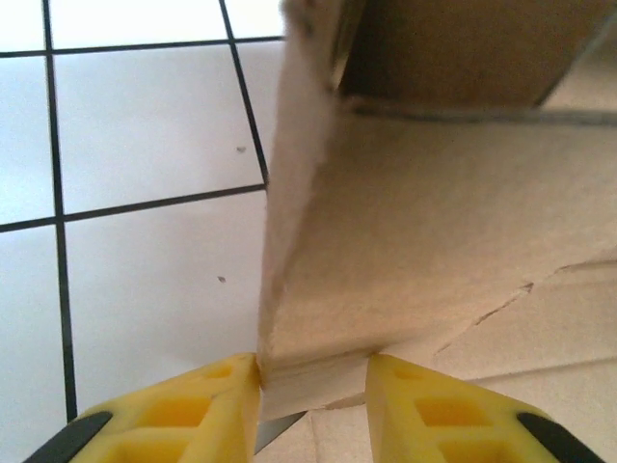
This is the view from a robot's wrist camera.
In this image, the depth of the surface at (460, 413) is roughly 3 in.
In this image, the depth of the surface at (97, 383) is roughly 6 in.
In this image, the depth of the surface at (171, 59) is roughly 9 in.
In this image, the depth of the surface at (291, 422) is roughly 6 in.
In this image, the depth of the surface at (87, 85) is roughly 8 in.
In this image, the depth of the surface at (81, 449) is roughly 2 in.
